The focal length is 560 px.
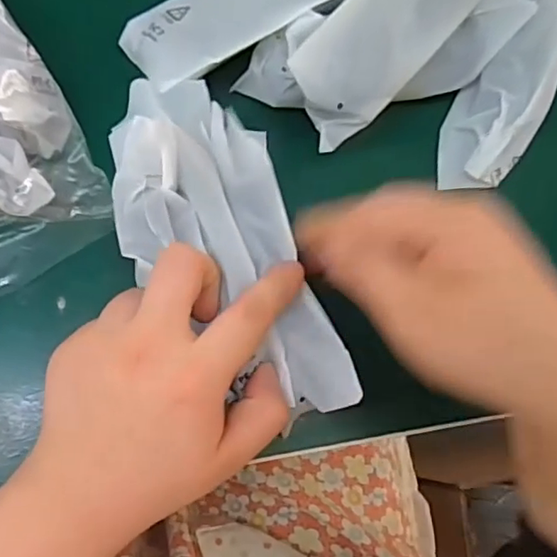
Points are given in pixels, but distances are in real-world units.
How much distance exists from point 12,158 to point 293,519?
1.077 feet

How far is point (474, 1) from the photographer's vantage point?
313 millimetres

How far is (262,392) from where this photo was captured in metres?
0.230

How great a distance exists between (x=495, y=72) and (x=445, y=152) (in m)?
0.044

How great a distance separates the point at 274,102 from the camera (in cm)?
30.0

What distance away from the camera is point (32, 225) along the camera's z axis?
26.2 cm

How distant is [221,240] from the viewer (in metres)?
0.245

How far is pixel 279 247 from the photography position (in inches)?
9.93

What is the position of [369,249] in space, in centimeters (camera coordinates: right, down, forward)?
(3.3, -0.9, 22.9)

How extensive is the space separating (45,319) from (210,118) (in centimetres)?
12.2

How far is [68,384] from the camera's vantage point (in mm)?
213

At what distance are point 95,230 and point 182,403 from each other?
0.350ft

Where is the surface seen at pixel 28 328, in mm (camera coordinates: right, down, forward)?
(-119, 24, 248)

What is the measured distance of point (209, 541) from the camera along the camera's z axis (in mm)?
370

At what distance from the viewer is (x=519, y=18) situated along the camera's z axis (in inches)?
12.83

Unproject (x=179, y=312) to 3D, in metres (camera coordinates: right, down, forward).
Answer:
(-0.040, 0.015, 0.217)

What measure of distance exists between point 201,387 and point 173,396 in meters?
0.012
